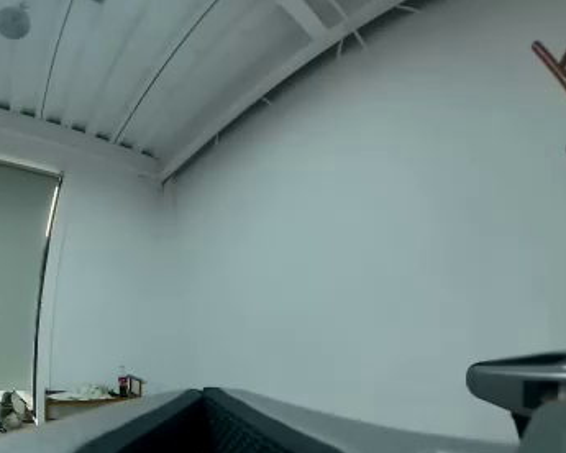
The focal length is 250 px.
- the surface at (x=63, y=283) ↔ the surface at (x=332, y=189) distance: 78.6 inches.
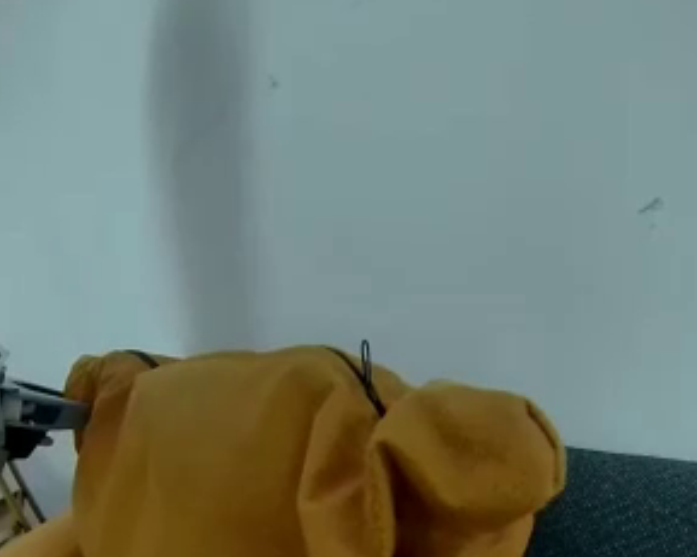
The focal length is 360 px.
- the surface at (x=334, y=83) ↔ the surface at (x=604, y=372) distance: 9.8 inches.
